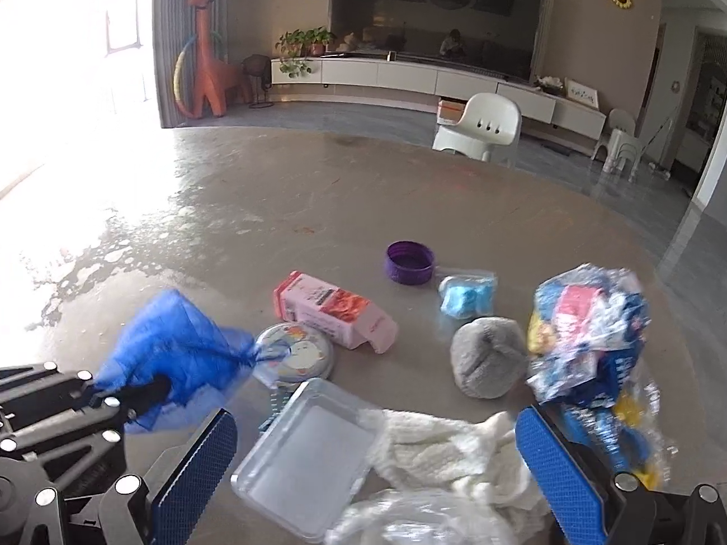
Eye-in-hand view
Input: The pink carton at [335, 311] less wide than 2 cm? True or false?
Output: false
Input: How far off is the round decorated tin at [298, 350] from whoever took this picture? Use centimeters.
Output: 22.2 cm
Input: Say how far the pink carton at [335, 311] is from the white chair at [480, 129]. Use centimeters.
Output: 145.8 cm
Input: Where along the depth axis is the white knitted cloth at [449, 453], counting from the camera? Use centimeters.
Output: 17.3 cm
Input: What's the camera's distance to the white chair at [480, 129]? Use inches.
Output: 52.0 in
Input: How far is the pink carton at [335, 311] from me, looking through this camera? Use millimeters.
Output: 235 mm
